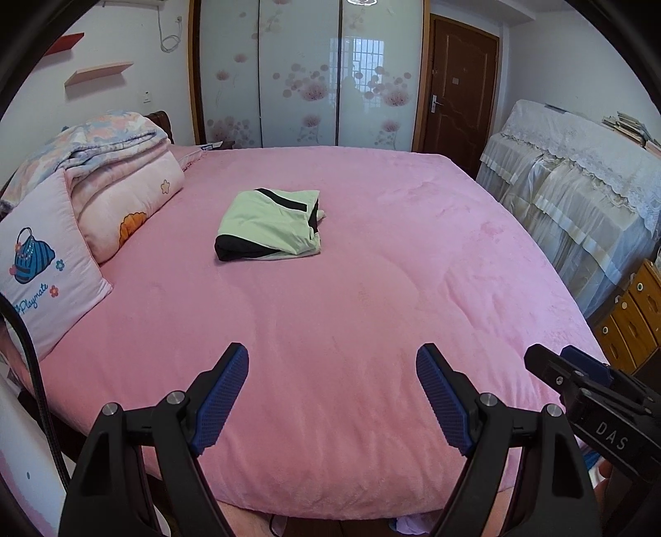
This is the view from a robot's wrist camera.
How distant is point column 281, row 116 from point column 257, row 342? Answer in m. I get 2.246 m.
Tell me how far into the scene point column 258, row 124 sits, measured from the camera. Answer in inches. Close to 80.0 in.
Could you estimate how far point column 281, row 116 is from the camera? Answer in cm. It's roughly 197.0 cm from the lens.
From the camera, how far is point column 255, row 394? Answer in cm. 36.5 cm or so.
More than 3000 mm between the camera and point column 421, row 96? No
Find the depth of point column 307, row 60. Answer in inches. Estimated at 62.4 in.
